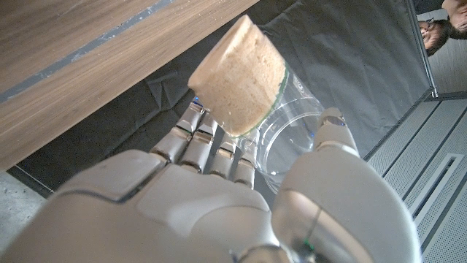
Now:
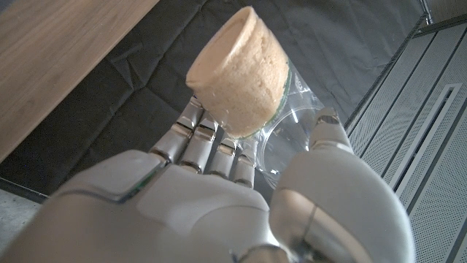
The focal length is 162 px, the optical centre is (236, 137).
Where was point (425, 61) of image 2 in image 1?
[429, 125]
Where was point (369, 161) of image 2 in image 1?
hidden
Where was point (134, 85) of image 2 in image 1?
[162, 106]
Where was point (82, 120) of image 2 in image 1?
[108, 129]
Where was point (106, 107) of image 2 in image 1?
[133, 121]
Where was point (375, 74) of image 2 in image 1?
[381, 133]
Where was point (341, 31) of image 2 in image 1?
[353, 90]
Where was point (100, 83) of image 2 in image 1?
[133, 99]
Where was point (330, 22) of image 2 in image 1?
[344, 80]
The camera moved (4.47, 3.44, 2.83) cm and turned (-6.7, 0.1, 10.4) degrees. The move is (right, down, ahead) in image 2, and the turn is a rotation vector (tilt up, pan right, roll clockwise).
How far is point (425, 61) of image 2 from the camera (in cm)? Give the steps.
Same point in image 1: (429, 125)
Lens distortion: small, but non-square pixels can throw off triangulation
Depth by eye ≈ 152.1 cm
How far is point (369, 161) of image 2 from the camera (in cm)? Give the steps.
Same point in image 1: hidden, so can't triangulate
Depth by eye ≈ 132.4 cm
